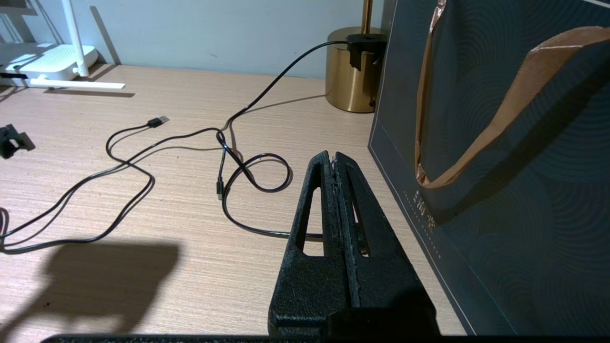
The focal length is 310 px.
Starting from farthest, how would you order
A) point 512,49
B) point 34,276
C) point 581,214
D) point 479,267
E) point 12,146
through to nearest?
point 12,146 > point 34,276 > point 479,267 > point 512,49 > point 581,214

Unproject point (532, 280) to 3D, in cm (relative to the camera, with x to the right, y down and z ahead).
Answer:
(15.5, 7.4, 20.9)

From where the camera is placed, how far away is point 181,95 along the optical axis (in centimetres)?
59.1

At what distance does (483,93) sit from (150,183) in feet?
1.33

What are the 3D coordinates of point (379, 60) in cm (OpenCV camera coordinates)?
(11.7, -18.1, 49.3)

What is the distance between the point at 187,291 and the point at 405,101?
0.31 metres

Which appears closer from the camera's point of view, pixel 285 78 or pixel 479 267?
pixel 479 267

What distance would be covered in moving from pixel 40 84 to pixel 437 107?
0.70m

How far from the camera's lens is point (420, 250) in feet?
1.21

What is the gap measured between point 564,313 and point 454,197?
0.392ft

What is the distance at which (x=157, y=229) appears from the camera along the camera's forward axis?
36.6 cm

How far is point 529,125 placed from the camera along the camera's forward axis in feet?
0.63

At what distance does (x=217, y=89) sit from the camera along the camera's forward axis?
2.000 feet

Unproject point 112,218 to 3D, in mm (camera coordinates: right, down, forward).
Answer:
(-239, 57, 374)

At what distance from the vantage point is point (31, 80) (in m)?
0.58

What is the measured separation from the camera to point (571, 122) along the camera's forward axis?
0.17 m

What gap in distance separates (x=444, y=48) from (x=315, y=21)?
0.38m

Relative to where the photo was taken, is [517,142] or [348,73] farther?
[348,73]

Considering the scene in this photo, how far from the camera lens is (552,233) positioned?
0.619 ft

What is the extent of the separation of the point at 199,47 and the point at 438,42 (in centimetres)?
52.6

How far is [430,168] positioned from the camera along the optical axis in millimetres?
309

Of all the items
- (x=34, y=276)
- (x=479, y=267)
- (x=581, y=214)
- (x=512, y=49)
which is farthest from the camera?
(x=34, y=276)

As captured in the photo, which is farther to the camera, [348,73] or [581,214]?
[348,73]
